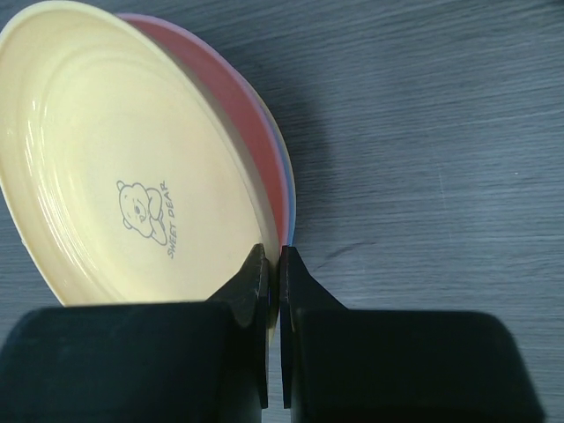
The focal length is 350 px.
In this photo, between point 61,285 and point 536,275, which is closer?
point 536,275

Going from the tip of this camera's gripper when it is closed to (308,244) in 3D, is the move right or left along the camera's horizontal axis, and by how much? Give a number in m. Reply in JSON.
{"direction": "right", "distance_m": 0.020}

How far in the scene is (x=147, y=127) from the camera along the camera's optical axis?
0.18 metres

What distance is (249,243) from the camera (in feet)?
0.55

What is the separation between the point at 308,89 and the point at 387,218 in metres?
0.09

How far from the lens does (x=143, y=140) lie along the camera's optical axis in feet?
0.61

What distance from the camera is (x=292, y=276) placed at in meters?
0.10

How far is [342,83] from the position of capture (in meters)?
0.20

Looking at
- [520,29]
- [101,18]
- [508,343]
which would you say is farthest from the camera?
[520,29]

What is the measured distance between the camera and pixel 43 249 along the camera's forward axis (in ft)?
0.72

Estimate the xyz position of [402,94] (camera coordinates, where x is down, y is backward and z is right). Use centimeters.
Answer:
(-6.6, -19.5, 6.7)

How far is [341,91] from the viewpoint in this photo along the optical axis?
20.3cm

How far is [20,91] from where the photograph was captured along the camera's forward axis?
18.5cm

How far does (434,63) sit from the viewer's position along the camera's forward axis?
0.19 m

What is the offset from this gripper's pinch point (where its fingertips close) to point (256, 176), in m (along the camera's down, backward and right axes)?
(-0.031, 0.022, -0.007)

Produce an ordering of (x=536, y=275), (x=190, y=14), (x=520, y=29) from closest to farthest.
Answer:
(x=520, y=29), (x=536, y=275), (x=190, y=14)

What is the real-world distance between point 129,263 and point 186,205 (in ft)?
0.21

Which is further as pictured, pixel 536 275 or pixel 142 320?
pixel 536 275

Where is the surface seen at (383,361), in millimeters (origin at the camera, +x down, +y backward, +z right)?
(14, -31, 9)

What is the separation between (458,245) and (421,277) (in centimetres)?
2.9

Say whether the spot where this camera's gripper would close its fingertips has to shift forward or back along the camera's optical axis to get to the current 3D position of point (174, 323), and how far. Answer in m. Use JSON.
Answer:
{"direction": "back", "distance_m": 0.116}

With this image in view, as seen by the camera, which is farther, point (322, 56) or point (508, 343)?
point (322, 56)

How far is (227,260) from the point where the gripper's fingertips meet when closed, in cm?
4.2

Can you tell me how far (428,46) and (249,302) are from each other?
175 mm

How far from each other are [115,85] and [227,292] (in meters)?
0.14

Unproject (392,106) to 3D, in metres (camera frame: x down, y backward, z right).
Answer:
(-0.060, -0.197, 0.063)

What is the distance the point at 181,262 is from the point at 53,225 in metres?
0.09
